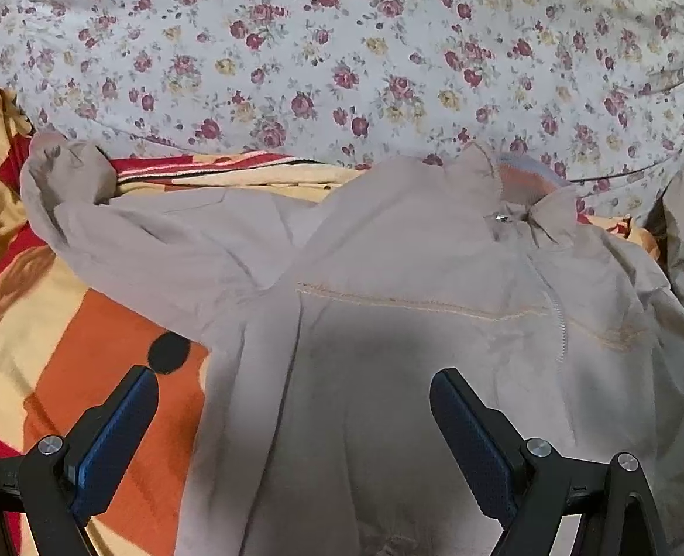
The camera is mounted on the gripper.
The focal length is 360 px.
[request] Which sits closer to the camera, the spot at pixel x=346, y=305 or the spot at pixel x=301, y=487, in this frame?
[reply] spot at pixel x=301, y=487
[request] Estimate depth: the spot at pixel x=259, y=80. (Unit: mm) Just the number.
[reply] 356
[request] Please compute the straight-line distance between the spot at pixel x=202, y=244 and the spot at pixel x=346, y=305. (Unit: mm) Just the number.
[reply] 103
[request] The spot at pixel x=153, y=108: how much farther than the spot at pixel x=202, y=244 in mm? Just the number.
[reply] 135
